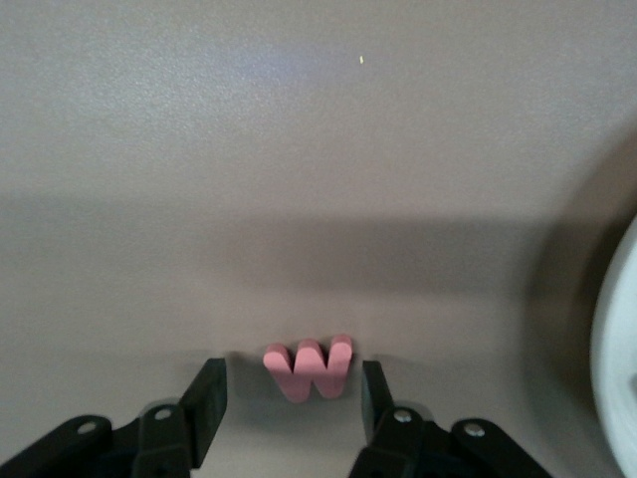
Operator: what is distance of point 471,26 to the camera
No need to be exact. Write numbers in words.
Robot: Five inches
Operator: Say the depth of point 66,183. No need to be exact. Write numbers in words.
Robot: Six inches
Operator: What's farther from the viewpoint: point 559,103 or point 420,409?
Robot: Point 420,409
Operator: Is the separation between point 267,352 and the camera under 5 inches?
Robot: Nope
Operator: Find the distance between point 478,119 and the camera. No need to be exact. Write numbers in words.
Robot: Six inches
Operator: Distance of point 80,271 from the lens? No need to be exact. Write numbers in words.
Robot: Six inches
